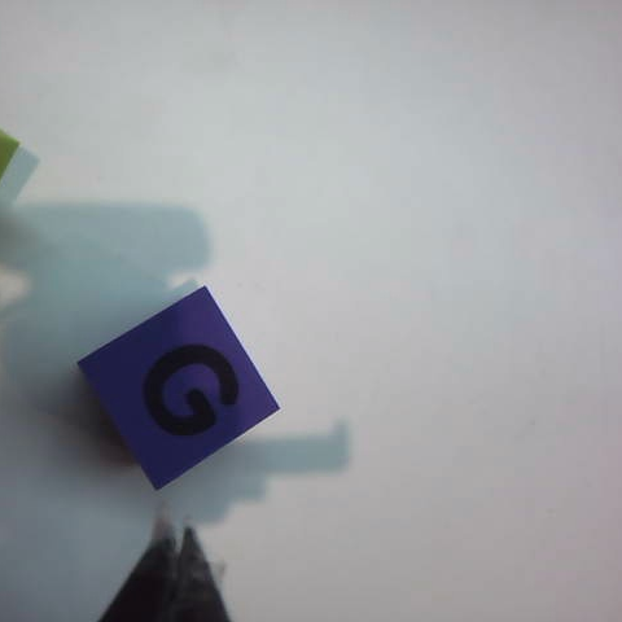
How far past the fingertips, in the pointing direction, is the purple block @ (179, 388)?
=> 0.093 m
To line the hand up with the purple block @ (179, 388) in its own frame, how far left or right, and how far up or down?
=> left: 0.011 m, then down: 0.045 m
